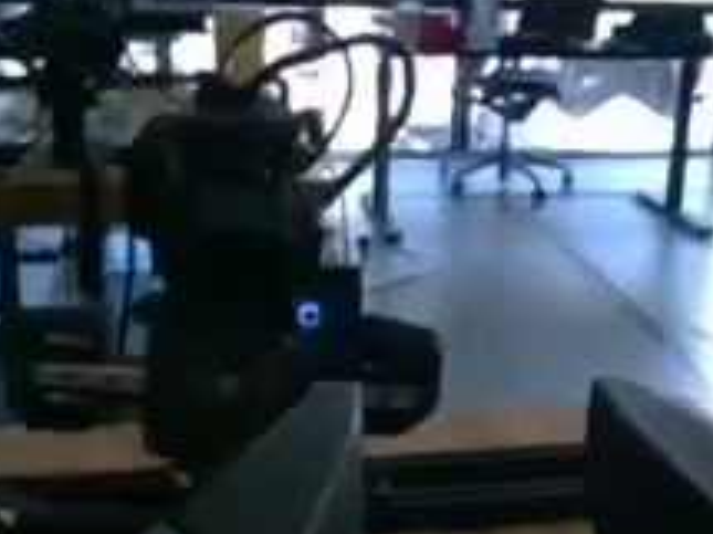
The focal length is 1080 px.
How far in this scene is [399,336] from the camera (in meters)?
0.49

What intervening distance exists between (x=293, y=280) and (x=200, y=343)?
4.9cm

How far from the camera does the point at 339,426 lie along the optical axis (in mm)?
93

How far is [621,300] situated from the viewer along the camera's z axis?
346.1 cm

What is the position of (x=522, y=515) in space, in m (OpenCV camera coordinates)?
(0.108, 0.160, 0.696)

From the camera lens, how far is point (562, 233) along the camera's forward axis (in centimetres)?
407.3

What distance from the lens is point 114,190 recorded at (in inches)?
60.84

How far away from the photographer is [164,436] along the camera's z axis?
0.48 meters

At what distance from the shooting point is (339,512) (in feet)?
0.27

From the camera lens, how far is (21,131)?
5.906ft

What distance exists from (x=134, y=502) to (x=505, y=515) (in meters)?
0.23

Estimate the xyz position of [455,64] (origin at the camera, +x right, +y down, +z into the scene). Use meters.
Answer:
(0.384, -0.771, 4.080)

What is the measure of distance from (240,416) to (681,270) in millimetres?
3508

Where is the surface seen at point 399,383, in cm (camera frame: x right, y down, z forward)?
(2.0, 5.3, 49.6)

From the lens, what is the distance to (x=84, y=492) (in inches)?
27.05

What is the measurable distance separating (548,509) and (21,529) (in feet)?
1.07
